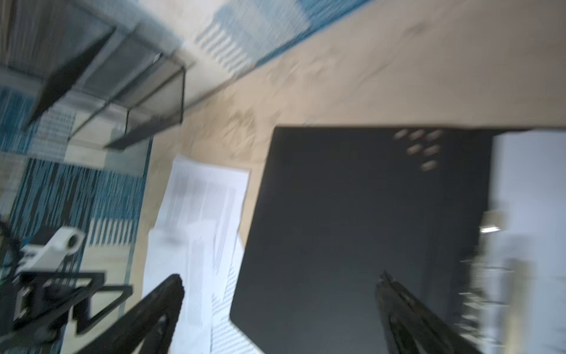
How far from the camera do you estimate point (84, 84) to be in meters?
0.478

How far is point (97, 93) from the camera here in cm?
50.2

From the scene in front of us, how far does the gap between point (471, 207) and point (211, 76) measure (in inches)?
19.85

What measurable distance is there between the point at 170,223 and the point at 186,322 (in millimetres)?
212

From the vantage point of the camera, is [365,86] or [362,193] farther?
[365,86]

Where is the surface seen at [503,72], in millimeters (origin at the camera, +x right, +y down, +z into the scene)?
(203, -87, 180)

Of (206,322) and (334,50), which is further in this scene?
(206,322)

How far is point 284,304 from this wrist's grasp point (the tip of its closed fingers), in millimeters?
209

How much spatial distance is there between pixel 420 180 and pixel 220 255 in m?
0.326

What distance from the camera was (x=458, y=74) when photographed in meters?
0.200

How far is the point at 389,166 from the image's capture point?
22.1 cm

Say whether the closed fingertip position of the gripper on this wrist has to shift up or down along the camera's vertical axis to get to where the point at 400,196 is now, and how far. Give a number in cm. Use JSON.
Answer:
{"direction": "up", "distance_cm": 2.9}

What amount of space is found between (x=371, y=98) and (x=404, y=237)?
0.155 metres

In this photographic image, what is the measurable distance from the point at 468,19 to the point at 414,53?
0.050m

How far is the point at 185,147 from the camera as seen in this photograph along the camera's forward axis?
20.62 inches

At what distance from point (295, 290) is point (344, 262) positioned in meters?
0.078

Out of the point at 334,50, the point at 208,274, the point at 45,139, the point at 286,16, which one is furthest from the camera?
the point at 45,139

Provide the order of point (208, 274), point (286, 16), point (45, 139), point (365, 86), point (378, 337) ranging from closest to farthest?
1. point (378, 337)
2. point (365, 86)
3. point (286, 16)
4. point (208, 274)
5. point (45, 139)

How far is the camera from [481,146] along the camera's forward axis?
18.0cm

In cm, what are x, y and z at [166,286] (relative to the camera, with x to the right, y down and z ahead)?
(-4.8, 4.4, 8.3)

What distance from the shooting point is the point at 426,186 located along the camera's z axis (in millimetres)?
199

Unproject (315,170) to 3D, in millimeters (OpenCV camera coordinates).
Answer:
(49, -6, 278)

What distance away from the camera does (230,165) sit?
395 millimetres

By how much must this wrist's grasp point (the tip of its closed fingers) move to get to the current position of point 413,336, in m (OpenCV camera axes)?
(0.049, 0.003, -0.024)

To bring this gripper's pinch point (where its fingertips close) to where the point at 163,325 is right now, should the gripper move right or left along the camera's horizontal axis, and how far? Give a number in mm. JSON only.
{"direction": "left", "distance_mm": 47}

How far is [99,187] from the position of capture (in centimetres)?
60.1

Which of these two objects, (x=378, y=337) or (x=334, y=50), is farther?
(x=334, y=50)
